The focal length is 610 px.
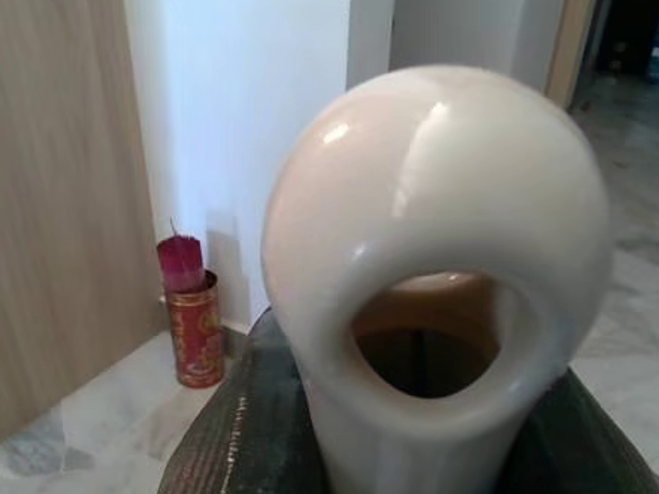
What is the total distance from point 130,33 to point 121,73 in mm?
73

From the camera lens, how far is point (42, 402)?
3.702 feet

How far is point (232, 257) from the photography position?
1205 millimetres

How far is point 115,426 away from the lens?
1114 millimetres

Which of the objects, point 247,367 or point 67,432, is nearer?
point 247,367

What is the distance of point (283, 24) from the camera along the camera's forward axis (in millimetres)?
969

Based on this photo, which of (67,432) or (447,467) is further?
(67,432)

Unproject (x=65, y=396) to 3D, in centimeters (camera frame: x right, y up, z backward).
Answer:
(-51.4, -29.1, -117.1)

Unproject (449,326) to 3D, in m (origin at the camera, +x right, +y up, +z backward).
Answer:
(0.013, -0.009, -0.064)

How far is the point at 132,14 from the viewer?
1103 mm

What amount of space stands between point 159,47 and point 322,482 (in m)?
1.142

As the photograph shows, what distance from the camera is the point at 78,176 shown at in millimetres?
1090

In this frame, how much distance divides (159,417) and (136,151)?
51.4 centimetres

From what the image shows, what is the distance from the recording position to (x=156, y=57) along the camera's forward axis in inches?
43.83

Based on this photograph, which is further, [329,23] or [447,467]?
[329,23]

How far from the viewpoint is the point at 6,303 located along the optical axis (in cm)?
102.3

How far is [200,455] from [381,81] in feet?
0.140

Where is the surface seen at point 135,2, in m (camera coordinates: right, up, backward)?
(-0.338, 0.425, -1.090)

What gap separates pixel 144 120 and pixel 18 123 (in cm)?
25.4

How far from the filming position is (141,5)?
1.086 metres
